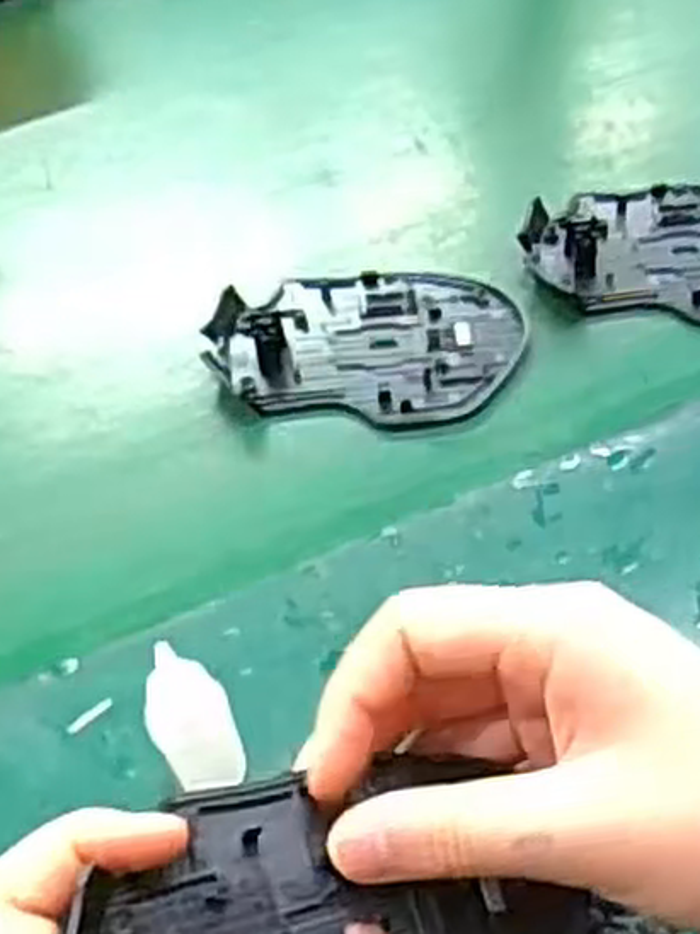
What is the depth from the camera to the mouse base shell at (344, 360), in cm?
48.2
